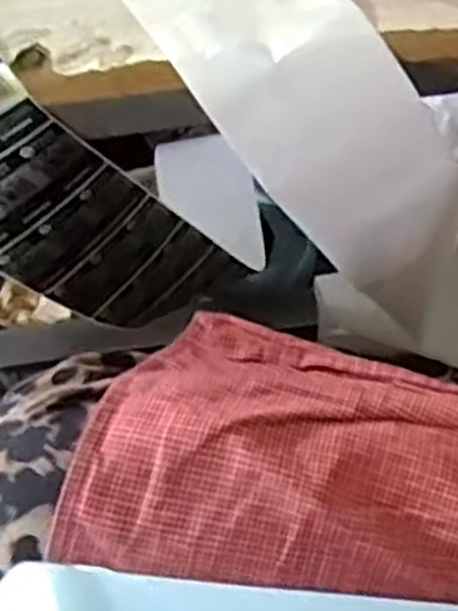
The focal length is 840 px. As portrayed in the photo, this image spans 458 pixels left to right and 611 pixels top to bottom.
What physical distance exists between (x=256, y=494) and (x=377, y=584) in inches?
2.66

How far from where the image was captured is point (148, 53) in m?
0.440

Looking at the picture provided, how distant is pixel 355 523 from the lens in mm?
382

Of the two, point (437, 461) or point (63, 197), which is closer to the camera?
point (437, 461)

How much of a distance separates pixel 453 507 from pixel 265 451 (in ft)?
0.292

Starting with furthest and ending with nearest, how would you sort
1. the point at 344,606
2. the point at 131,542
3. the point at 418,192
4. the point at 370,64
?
the point at 418,192, the point at 370,64, the point at 131,542, the point at 344,606

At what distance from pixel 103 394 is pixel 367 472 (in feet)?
0.421

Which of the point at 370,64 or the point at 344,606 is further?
the point at 370,64

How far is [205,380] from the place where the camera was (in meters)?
0.421

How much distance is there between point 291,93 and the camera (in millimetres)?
427

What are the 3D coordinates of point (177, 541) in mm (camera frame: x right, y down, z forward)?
(-22, 102, 382)

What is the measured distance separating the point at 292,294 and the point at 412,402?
0.431 meters

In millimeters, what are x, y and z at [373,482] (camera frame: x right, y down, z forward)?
(66, 80, 390)

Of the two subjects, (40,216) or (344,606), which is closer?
(344,606)

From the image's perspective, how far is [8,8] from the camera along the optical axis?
1.501ft

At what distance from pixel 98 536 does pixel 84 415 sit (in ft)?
0.180

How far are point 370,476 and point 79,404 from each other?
0.140 metres

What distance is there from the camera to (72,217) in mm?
531

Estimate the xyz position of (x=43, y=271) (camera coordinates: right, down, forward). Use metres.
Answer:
(-0.118, -0.023, 0.553)

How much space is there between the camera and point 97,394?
0.419 metres

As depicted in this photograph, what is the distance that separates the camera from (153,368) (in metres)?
0.430

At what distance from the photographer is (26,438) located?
1.301 ft

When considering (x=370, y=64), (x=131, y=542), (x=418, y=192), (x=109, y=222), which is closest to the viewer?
(x=131, y=542)
